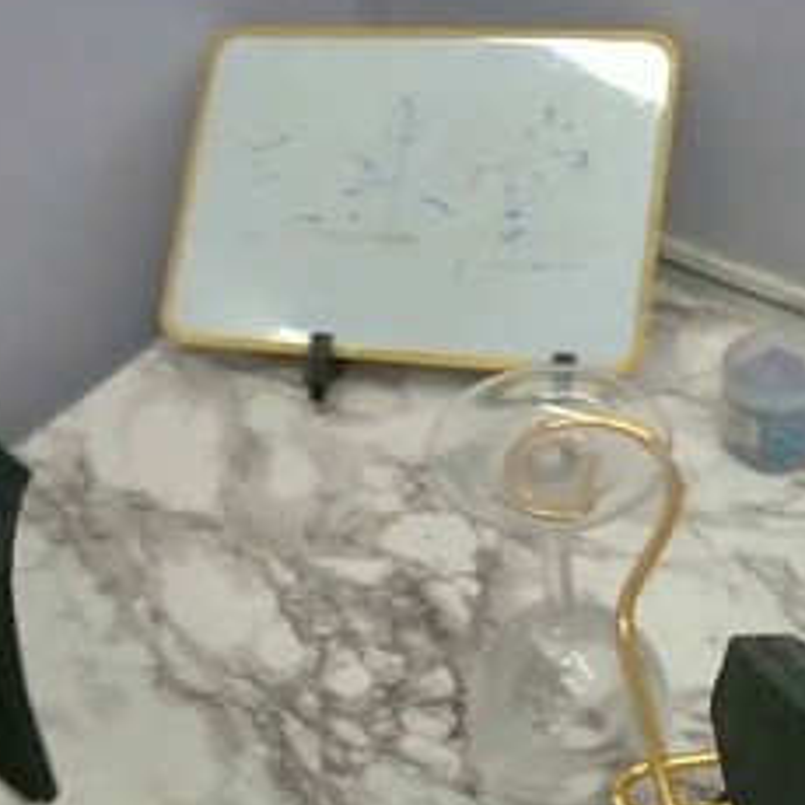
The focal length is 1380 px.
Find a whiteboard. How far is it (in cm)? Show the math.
Position in the image: (414, 194)
Edge pixels: (186, 191), (662, 201)
Apparent size = sqrt((662 - 186)^2 + (201 - 191)^2) = 476 px
True size ≈ 29.7 cm
Depth = focal length * true size / apparent size = 1380 * 29.7 / 476 = 86.1 cm
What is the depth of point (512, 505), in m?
0.392
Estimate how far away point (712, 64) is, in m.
0.798
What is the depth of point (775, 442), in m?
0.731
